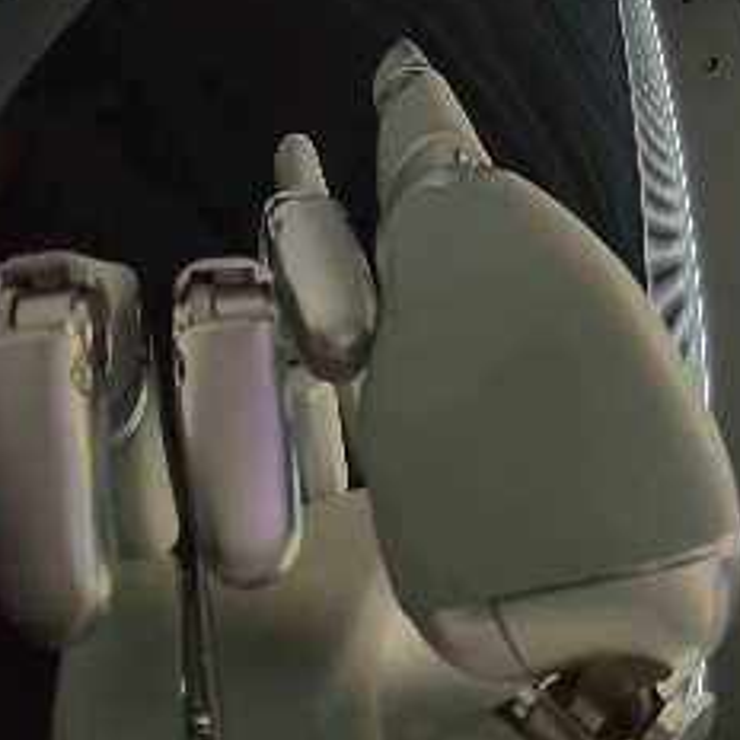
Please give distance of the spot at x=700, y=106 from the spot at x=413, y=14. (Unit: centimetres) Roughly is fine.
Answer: 159
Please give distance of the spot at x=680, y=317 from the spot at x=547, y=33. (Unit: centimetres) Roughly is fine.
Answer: 101
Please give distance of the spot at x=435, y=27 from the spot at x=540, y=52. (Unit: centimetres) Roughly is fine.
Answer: 61
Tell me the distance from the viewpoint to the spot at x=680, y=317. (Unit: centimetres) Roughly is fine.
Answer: 131
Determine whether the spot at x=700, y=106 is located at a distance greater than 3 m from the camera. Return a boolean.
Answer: false
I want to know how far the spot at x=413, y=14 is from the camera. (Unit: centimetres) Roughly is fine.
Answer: 84
